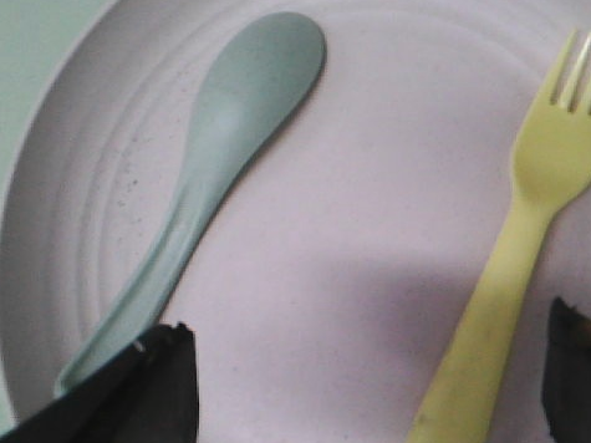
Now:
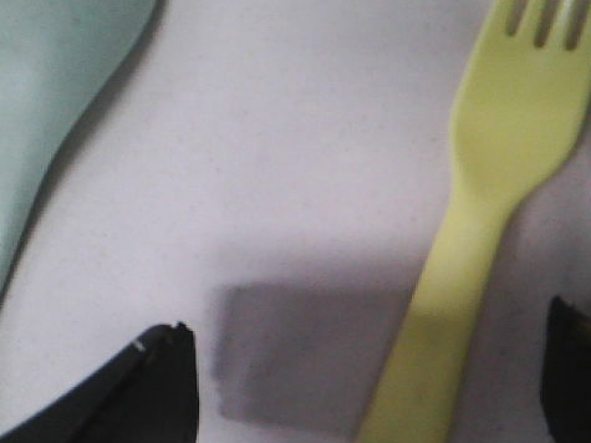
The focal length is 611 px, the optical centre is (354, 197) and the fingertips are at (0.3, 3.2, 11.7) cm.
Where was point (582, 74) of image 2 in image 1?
out of view
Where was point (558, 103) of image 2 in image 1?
[583, 149]
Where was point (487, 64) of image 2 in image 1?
[537, 121]
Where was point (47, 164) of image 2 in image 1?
[238, 171]
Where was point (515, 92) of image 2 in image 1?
[555, 140]
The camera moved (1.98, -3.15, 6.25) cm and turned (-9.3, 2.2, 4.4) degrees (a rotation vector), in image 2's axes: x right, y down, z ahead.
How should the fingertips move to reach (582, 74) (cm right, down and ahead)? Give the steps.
Match in image 1: out of view, so can't triangulate
Estimated depth ≈ 12.0 cm
Right of the camera = (x − centre x) × depth / focal length = (582 − 354) × 12.0 / 611 = 4.5 cm
Down from the camera = (y − centre y) × depth / focal length = (74 − 197) × 12.0 / 611 = -2.4 cm
From the fingertips = (right, down, depth) − fingertips = (4.5, -2.4, 12.0) − (0.3, 3.2, 11.7) = (4.2, -5.6, 0.3) cm
If I closed now, would that point be between the fingertips? no
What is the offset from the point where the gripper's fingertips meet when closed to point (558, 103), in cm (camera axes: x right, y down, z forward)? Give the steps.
Match in image 1: (583, 149)
Lens distortion: small
Without the rotation = (583, 149) rotated by (9.3, -2.2, -4.4) degrees = (554, 31)
Parallax in y = 31 − 103 = -72 px
Pixels from centre = 31 − 197 = -166 px
Depth = (focal length × move down − pixels from centre × move ahead) / parallax = (611 × (-3.15) − (-166) × 6.25) / (-72) = (-1924.65 − (-1037.5)) / (-72) = -887.15 / (-72) = 12.3 cm
Right of the camera = (x − centre x) × depth / focal length = (558 − 354) × 12.3 / 611 = 4.1 cm
Down from the camera = (y − centre y) × depth / focal length = (103 − 197) × 12.3 / 611 = -1.9 cm
From the fingertips = (right, down, depth) − fingertips = (4.1, -1.9, 12.3) − (0.3, 3.2, 11.7) = (3.8, -5.1, 0.6) cm
If I closed now, would that point be between the fingertips? no
